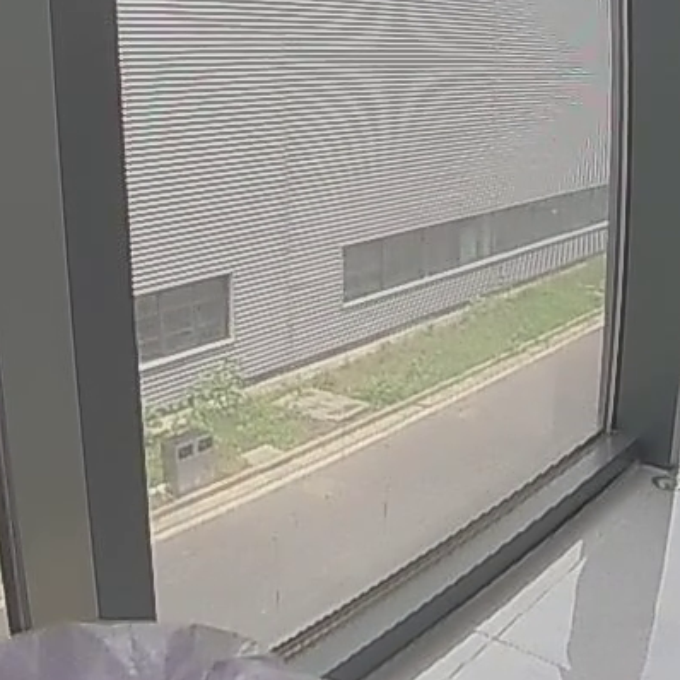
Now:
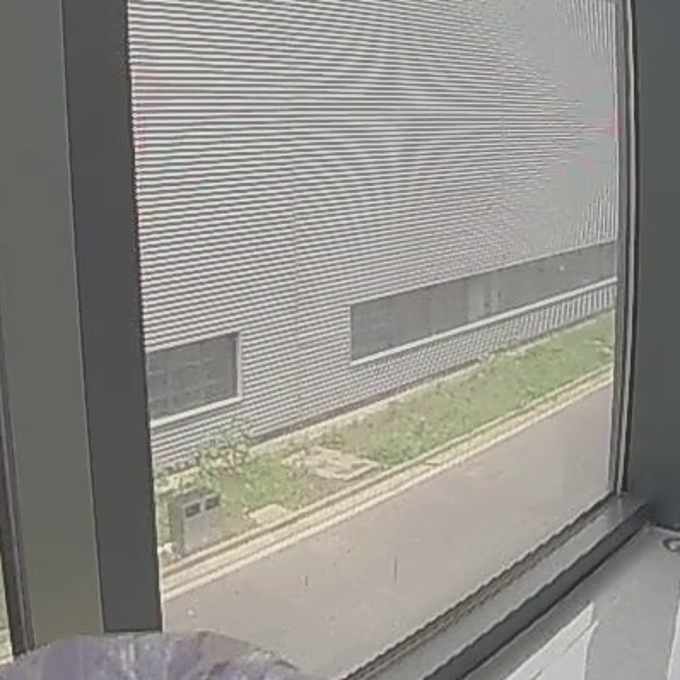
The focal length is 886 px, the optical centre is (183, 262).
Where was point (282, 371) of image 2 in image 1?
[269, 315]
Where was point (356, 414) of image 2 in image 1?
[348, 355]
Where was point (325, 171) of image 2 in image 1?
[316, 111]
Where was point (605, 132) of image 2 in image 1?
[598, 74]
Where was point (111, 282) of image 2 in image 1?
[102, 222]
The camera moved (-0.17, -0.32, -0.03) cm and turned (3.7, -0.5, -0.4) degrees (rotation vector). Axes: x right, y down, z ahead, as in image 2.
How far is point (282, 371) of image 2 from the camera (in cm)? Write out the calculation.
Match in image 1: (269, 315)
Lens distortion: small
Corrected for the turn = (269, 315) rotated by (-3.7, 0.5, 0.4) degrees = (277, 373)
Parallax in x = 277 - 282 = -5 px, too small to triangulate
Depth ≈ 110.9 cm
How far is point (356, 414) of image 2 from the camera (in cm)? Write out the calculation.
Match in image 1: (348, 355)
Lens distortion: small
Corrected for the turn = (348, 355) rotated by (-3.7, 0.5, 0.4) degrees = (357, 415)
Parallax in x = 357 - 356 = 1 px, too small to triangulate
Depth ≈ 121.0 cm
